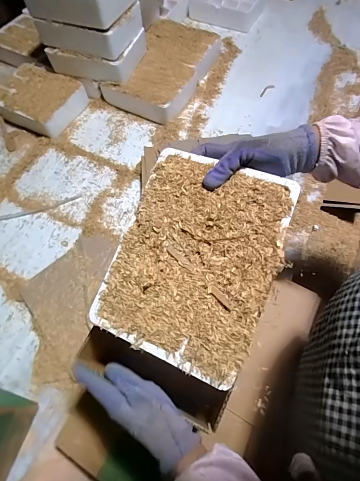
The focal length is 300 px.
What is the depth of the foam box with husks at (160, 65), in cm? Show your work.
Opposite edges: (198, 28), (131, 114)
Physical span ≈ 34.0 cm
Apparent span = √((198 − 131)² + (114 − 28)²) = 109 px
Distance = focal length × physical span ÷ apparent span = 300 × 34.0 ÷ 109 = 93.6 cm
